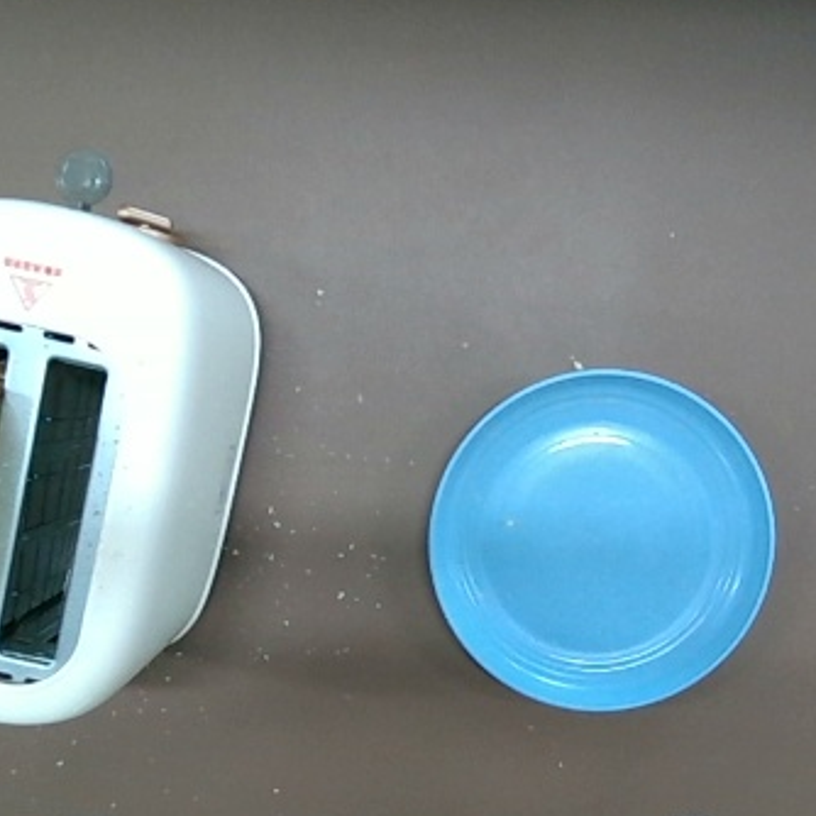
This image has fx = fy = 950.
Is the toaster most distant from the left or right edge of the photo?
Right.

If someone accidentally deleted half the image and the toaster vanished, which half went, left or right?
Left.

